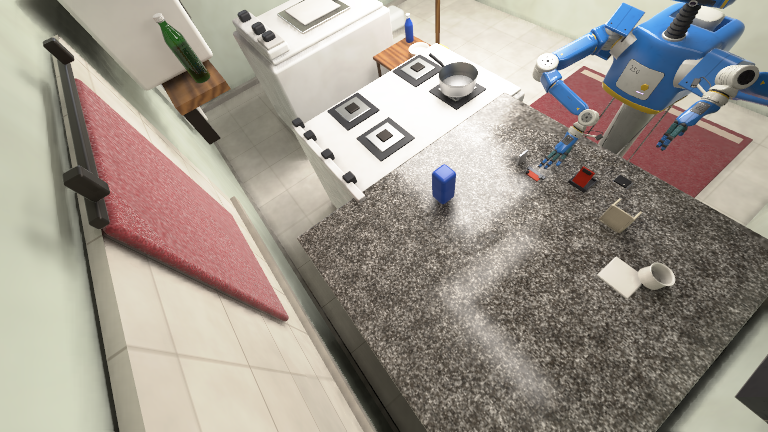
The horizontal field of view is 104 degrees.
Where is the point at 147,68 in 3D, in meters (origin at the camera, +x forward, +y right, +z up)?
(1.243, -0.968, 0.604)

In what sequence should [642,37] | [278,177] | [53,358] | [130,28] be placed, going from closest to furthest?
1. [53,358]
2. [130,28]
3. [642,37]
4. [278,177]

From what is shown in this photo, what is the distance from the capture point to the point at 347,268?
4.736ft

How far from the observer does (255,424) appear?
54.2 centimetres

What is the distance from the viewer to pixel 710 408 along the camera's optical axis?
37.26 inches

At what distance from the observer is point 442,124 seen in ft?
6.11

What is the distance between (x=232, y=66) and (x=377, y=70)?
78.57 inches

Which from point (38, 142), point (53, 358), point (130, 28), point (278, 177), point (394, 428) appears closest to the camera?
point (53, 358)

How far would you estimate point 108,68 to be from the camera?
4.637 ft

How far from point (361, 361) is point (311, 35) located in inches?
97.68

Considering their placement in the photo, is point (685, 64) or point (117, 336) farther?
point (685, 64)

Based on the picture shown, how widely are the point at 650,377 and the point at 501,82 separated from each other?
1.71 meters

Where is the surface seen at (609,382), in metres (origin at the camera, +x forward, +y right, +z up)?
(1.073, 0.797, -0.589)

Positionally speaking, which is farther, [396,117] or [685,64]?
[396,117]

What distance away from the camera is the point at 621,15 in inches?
52.34

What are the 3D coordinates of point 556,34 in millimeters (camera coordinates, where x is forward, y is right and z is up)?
(3529, 2005, 2110)

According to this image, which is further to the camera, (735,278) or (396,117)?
(396,117)

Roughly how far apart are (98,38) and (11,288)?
1.21 meters

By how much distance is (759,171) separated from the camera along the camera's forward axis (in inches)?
91.52

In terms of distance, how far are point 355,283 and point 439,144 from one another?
3.029 ft

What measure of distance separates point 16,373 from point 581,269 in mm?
1552

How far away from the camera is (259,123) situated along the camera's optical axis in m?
3.51

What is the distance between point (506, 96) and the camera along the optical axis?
1869 millimetres
